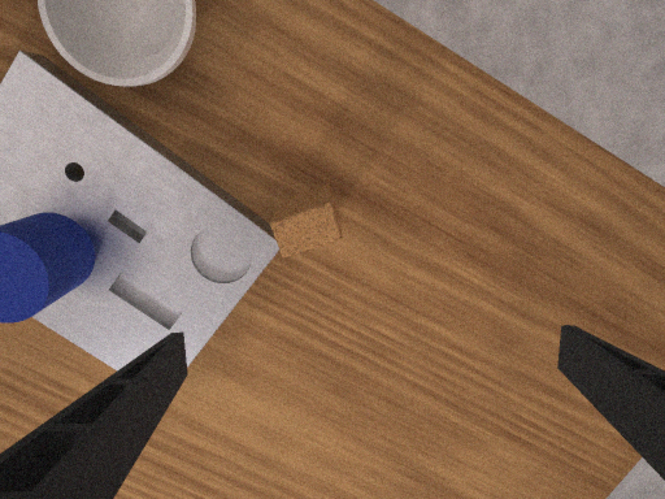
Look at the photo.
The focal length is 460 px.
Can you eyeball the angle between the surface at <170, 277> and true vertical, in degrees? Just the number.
90
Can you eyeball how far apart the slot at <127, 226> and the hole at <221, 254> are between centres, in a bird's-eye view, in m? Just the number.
0.061
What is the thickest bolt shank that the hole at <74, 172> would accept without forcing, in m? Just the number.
0.012
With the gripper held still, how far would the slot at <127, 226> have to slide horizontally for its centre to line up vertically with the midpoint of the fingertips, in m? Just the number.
0.138
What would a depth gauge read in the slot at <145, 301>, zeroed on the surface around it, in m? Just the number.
0.005
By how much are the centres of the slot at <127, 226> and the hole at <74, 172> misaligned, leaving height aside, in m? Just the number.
0.044
